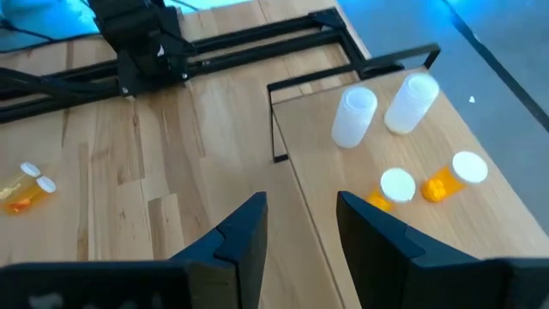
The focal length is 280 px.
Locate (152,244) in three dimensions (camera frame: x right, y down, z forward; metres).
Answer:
(-0.181, 0.126, 0.391)

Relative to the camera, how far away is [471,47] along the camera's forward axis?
5.627ft

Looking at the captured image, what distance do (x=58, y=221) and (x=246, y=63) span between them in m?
0.402

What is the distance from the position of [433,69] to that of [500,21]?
674 mm

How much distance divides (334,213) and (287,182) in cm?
17.3

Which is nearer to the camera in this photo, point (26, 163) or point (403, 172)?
point (403, 172)

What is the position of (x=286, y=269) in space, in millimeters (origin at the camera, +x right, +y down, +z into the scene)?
(9, 154, 371)

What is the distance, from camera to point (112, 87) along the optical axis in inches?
19.43

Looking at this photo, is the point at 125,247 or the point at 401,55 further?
the point at 125,247

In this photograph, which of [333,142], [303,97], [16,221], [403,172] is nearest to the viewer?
[403,172]

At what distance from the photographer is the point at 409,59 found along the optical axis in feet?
1.119

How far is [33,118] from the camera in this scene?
0.488m

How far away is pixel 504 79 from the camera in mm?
1602

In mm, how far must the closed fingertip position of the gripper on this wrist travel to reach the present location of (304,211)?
303

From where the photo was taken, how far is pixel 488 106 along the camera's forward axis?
1520mm

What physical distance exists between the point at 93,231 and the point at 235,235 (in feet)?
1.407

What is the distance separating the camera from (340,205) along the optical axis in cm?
10.3

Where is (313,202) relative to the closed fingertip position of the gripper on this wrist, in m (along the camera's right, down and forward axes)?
(0.021, 0.027, 0.157)

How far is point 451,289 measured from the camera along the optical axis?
0.153 ft

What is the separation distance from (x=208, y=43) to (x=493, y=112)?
162.7 centimetres

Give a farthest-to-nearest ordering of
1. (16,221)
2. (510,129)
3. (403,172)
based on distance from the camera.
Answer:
(510,129) > (16,221) > (403,172)

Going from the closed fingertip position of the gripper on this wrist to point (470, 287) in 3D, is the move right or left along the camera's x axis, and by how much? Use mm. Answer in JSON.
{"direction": "right", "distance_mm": 19}

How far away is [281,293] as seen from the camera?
0.359 m

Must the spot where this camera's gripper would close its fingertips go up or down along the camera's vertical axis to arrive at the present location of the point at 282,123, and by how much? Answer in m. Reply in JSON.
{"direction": "up", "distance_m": 0.053}

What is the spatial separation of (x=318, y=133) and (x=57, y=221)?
0.403m

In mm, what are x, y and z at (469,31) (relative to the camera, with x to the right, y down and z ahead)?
(1224, -798, 1778)
